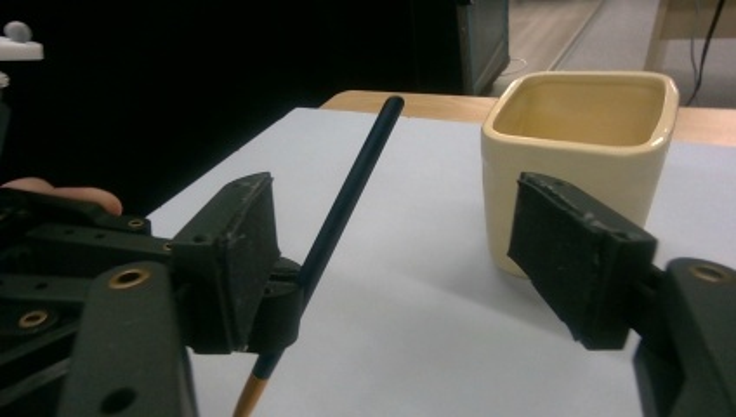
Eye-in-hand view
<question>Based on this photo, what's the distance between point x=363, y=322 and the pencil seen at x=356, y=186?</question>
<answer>16.9 cm.</answer>
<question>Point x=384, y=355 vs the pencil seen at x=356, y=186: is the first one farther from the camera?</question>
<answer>Yes.</answer>
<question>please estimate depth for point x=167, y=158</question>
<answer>102.3 cm.</answer>
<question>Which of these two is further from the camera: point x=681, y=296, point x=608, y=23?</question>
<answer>Point x=608, y=23.</answer>
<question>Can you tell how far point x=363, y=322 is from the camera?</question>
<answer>26.0 cm.</answer>
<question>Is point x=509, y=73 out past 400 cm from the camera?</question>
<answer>No.</answer>
